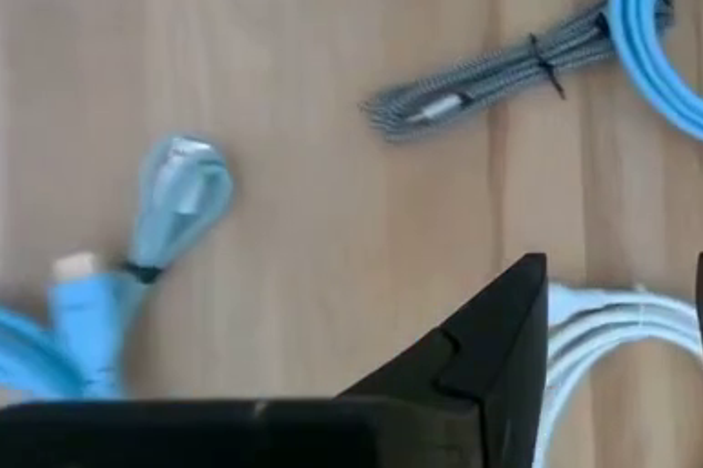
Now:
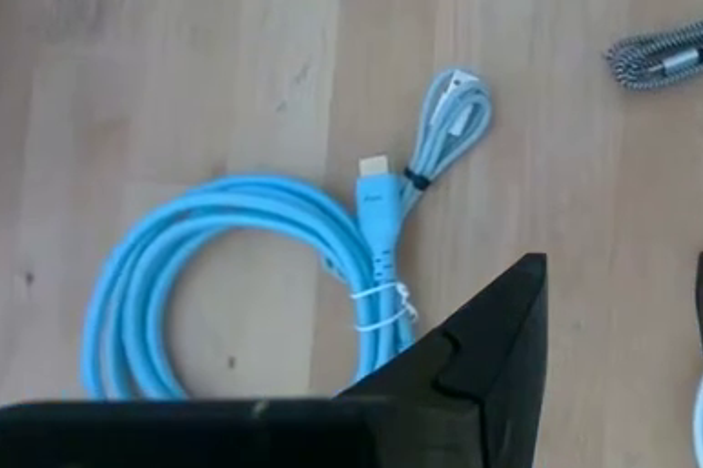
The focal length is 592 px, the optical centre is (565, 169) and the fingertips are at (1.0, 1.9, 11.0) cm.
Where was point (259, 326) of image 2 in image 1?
out of view
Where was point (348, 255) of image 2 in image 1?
[46, 384]
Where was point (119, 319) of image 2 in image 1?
out of view
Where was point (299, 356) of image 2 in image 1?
out of view
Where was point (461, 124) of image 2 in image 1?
[193, 201]
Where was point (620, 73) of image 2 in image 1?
[379, 126]
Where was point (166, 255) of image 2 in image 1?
out of view
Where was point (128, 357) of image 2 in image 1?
out of view
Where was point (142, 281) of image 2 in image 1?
out of view
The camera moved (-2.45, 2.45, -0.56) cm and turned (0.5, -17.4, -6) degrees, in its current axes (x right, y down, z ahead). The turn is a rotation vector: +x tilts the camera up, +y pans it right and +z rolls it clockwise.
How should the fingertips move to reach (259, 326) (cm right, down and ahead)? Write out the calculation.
Same point in image 1: out of view, so can't triangulate
Estimated depth ≈ 27.9 cm
Right of the camera ≈ -14.6 cm
Down from the camera ≈ 7.5 cm
From the fingertips = (right, down, depth) − fingertips = (-14.6, 7.5, 27.9) − (1.0, 1.9, 11.0) = (-15.6, 5.6, 16.9) cm
Between the fingers? no
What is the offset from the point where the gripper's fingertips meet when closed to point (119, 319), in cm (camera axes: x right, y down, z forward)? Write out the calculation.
Same point in image 1: out of view, so can't triangulate
Estimated depth ≈ 26.2 cm
Right of the camera ≈ -20.0 cm
Down from the camera ≈ 6.7 cm
From the fingertips = (right, down, depth) − fingertips = (-20.0, 6.7, 26.2) − (1.0, 1.9, 11.0) = (-21.0, 4.8, 15.2) cm
Between the fingers? no
